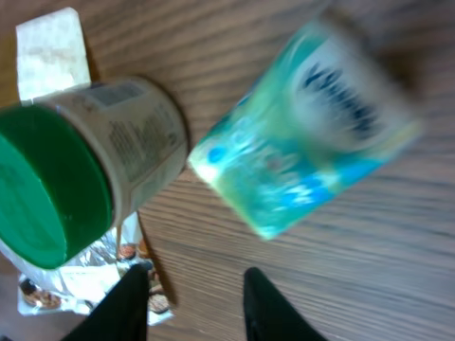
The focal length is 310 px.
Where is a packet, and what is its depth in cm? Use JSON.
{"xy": [321, 124], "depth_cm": 9.9}
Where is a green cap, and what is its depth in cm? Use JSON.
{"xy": [32, 175], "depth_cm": 9.8}
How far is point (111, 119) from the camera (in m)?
0.125
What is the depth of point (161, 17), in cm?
14.5
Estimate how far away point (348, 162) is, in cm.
10.1
